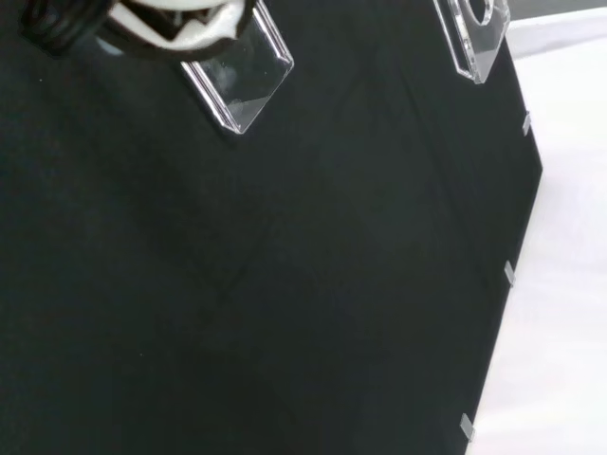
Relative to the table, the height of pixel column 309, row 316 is 0.0 centimeters.
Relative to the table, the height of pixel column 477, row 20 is 18.1 centimeters.
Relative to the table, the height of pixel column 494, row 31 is 18.4 centimeters.
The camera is 30.2 centimeters above the table.
